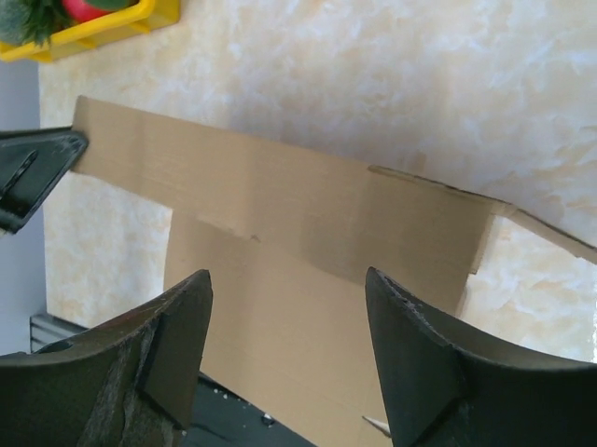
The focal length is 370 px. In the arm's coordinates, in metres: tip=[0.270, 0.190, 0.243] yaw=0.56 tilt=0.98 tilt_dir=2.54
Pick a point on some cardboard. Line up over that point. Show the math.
Cardboard: pixel (309, 223)
Spot straight below the gripper: (334, 265)
Gap right in the image ≈ -0.015 m
Gap up in the image ≈ 0.021 m
Image right, in the arm's axes = (cos(yaw), sin(yaw)) = (cos(0.56), sin(0.56)) = (0.847, 0.531)
Image up, in the arm's axes = (-sin(yaw), cos(yaw)) = (-0.531, 0.847)
Move = gap right × image right + gap up × image up = -0.015 × (0.847, 0.531) + 0.021 × (-0.531, 0.847) = (-0.024, 0.010) m
Target = tip + move = (0.270, 0.190) + (-0.024, 0.010) = (0.246, 0.200) m
Length of the move = √((-0.024)² + 0.010²) = 0.026 m
Already lined up (within 0.02 m)? 0.026 ≥ 0.02, so no
